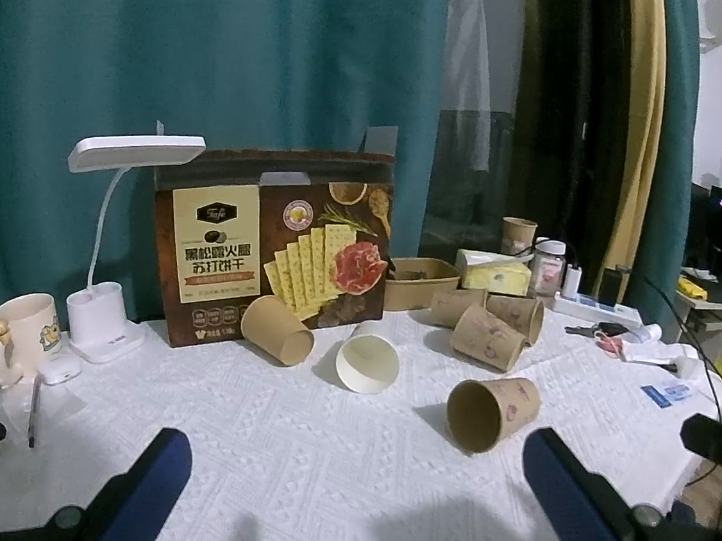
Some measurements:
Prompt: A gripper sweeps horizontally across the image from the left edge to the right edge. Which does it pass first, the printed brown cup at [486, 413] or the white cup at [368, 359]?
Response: the white cup

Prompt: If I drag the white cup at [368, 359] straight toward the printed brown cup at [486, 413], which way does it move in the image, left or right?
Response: right

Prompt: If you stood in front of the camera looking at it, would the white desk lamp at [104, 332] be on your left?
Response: no

